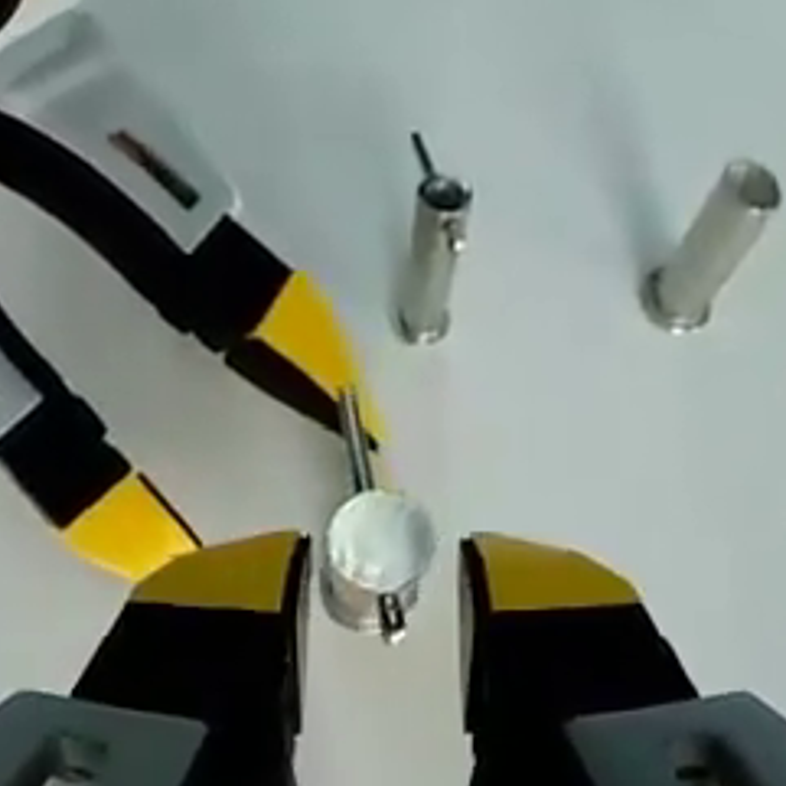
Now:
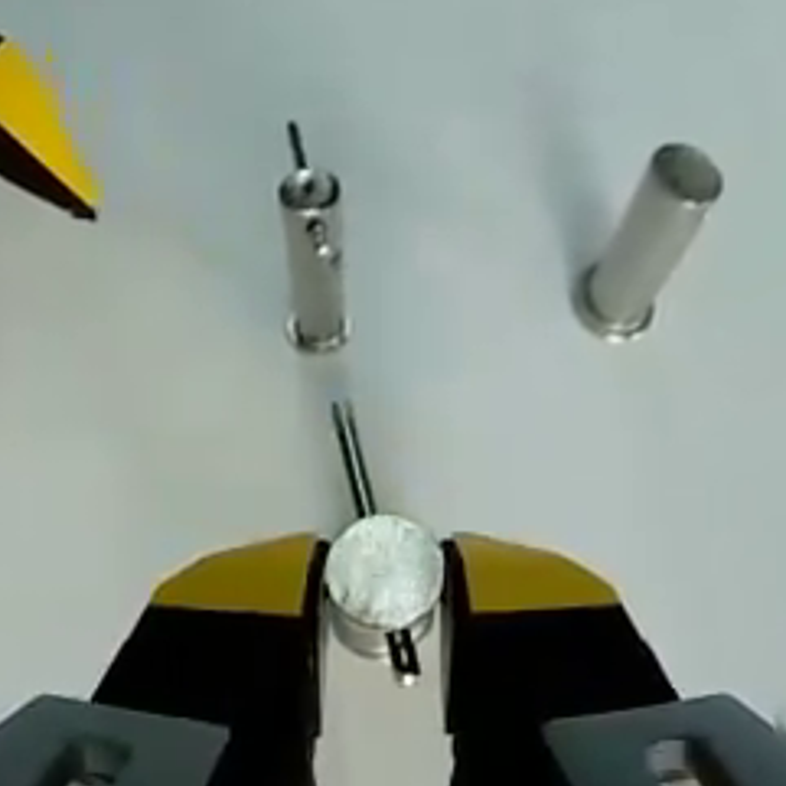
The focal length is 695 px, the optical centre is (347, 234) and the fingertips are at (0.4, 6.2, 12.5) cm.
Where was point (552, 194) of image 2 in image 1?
[614, 197]
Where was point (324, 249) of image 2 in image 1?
[457, 246]
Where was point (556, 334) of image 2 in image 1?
[626, 327]
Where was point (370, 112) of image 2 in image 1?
[429, 110]
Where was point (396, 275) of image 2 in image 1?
[483, 273]
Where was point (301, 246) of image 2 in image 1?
[428, 242]
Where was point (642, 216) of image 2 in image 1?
[711, 222]
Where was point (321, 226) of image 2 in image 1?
[455, 226]
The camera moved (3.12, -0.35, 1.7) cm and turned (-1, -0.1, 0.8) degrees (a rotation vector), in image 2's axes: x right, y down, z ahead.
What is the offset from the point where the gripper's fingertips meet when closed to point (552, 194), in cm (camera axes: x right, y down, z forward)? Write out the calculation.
Match in image 1: (614, 197)
Lens distortion: too large to triangulate
Estimated depth ≈ 23.1 cm
Right of the camera ≈ 7.0 cm
Down from the camera ≈ -1.4 cm
Offset = (right, down, depth) - fingertips = (7.0, -1.4, 23.1) - (0.4, 6.2, 12.5) = (6.6, -7.6, 10.6) cm
Would the fingertips close on that exact spot? no
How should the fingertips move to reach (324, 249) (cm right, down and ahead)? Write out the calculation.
Match in image 1: (457, 246)
Lens distortion: small
Without the rotation = (457, 246) rotated by (1, 0.1, -0.8) degrees = (458, 232)
Shift in x = 458 - 324 = 134 px
Pixels from centre = 458 - 347 = 111 px
Depth = (focal length * move right - pixels from centre * move ahead) / shift = (695 * 3.12 - 111 * 1.7) / 134 = (2168.4 - 188.7) / 134 = 1979.7 / 134 = 14.8 cm
Right of the camera = (x - centre x) * depth / focal length = (324 - 347) * 14.8 / 695 = -0.5 cm
Down from the camera = (y - centre y) * depth / focal length = (249 - 234) * 14.8 / 695 = 0.3 cm
Offset = (right, down, depth) - fingertips = (-0.5, 0.3, 14.8) - (0.4, 6.2, 12.5) = (-0.9, -5.9, 2.3) cm
Would the fingertips close on that exact spot? no
